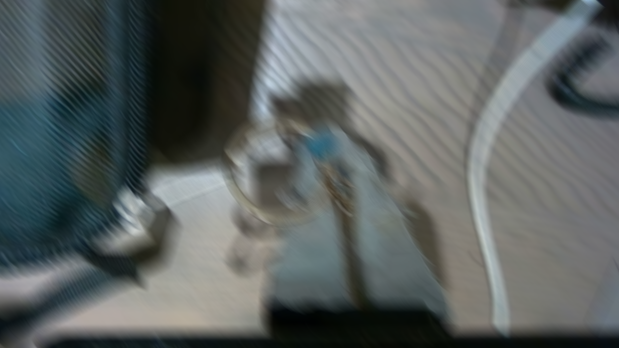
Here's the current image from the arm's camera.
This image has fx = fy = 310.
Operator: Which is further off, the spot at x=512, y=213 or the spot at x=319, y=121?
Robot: spot at x=512, y=213
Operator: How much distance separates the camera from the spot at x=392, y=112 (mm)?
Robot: 265
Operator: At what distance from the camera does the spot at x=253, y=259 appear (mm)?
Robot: 278
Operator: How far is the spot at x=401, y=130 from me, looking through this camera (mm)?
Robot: 271
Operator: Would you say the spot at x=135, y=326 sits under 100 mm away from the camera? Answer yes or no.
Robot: no
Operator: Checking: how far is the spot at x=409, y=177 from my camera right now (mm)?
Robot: 284
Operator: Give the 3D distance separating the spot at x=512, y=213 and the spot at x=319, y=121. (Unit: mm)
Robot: 221
